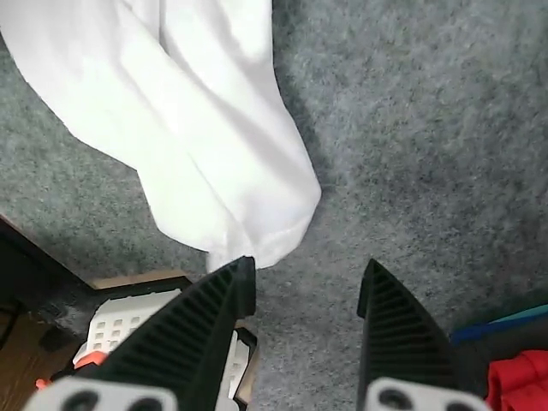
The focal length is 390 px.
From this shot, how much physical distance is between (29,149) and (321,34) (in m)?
0.162

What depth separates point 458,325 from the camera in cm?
25.2

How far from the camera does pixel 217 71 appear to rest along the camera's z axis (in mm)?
178

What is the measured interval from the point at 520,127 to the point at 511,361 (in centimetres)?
12.0

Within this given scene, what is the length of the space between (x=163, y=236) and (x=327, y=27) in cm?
14.3

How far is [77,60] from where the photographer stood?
183 mm

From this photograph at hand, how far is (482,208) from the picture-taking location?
216mm

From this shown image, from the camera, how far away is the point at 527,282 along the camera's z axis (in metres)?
0.237

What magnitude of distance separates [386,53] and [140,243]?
0.169 metres

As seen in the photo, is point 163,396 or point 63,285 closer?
point 163,396

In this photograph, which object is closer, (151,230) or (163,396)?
(163,396)

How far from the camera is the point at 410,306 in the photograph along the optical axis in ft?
0.334

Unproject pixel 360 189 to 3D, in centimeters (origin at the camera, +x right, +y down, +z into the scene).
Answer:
(4.3, -0.9, 21.2)

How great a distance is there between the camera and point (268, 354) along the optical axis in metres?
0.264

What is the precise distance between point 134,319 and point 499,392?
0.206m

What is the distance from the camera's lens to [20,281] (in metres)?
0.238

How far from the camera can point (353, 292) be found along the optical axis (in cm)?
24.2

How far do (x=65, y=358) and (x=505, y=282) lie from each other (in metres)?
0.292

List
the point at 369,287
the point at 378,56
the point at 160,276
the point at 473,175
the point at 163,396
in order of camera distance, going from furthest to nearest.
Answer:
1. the point at 160,276
2. the point at 473,175
3. the point at 378,56
4. the point at 369,287
5. the point at 163,396

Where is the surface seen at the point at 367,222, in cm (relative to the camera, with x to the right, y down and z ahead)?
(4.9, 0.9, 22.1)

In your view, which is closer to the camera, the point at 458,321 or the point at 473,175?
the point at 473,175

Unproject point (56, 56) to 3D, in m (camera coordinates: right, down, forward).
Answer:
(-0.107, -0.071, 0.183)

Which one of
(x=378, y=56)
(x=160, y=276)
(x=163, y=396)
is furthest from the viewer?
(x=160, y=276)
